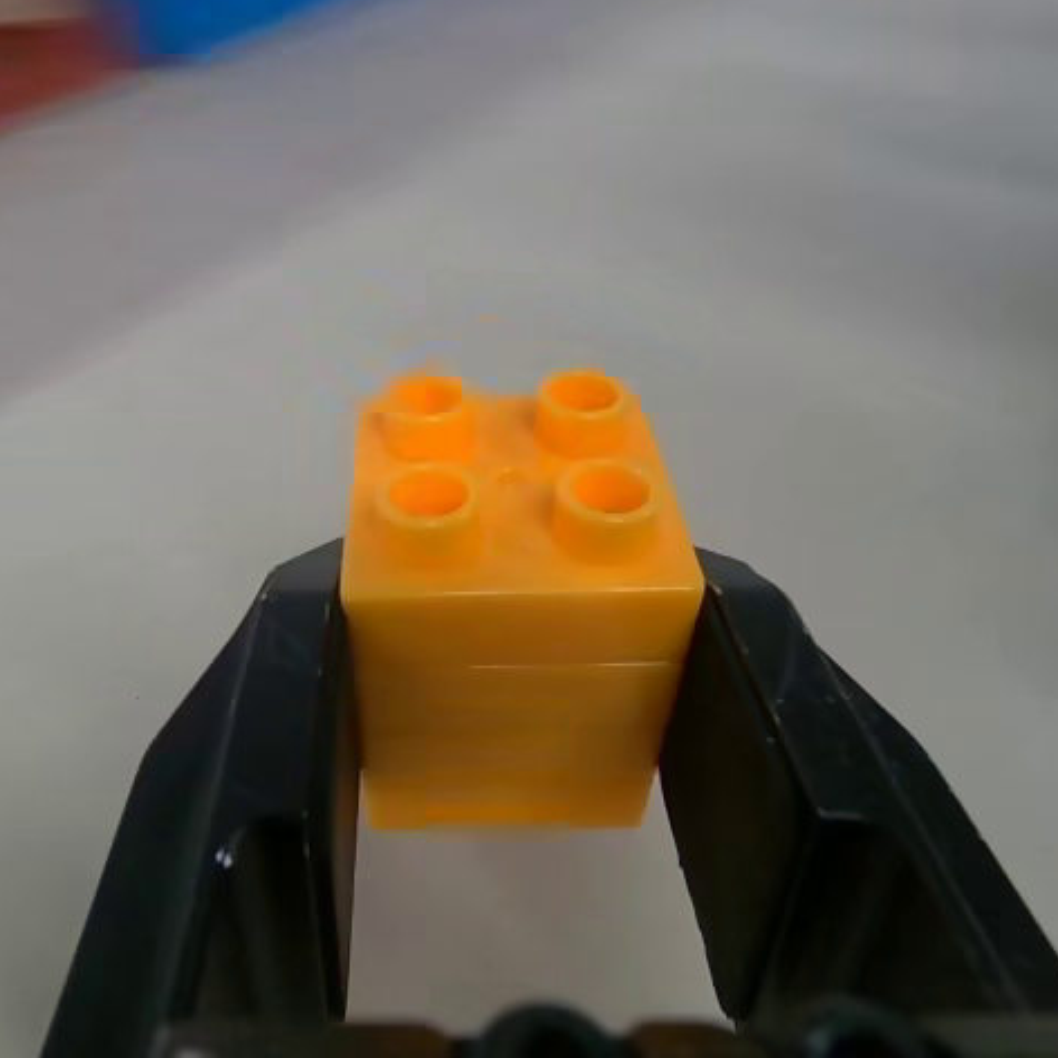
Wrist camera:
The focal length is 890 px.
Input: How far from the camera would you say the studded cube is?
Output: 7.5 centimeters
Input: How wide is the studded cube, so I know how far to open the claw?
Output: 3.0 centimeters
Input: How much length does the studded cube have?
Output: 4.5 centimeters
